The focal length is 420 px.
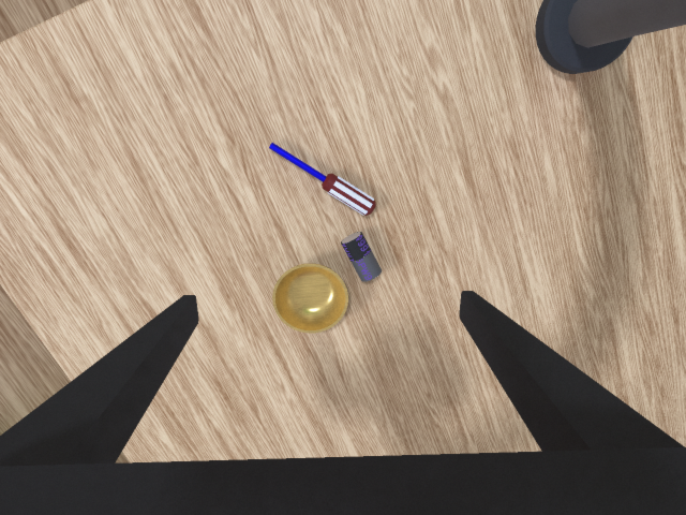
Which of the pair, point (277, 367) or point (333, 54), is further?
point (277, 367)

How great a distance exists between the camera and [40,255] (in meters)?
0.462

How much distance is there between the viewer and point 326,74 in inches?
16.21

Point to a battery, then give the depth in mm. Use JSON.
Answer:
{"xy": [361, 256], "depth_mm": 447}

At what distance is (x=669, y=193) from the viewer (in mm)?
461

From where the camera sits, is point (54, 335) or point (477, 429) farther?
point (477, 429)

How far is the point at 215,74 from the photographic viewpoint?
0.409 m

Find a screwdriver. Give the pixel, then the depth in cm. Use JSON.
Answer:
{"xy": [333, 185], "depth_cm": 42.7}

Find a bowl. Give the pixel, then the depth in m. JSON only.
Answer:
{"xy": [310, 297], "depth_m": 0.484}

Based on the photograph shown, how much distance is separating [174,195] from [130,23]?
0.165m

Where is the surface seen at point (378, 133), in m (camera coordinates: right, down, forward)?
(0.037, -0.128, 0.431)

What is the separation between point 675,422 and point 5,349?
74.19 inches

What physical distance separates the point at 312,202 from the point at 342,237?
0.170 feet

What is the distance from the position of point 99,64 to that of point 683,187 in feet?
2.044

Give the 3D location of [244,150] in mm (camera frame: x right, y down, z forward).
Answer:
(-102, -111, 433)

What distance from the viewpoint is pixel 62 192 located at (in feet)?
1.445

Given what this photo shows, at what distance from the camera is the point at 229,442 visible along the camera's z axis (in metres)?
0.552

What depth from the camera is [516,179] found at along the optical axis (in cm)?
45.1

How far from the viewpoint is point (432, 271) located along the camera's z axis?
483 millimetres
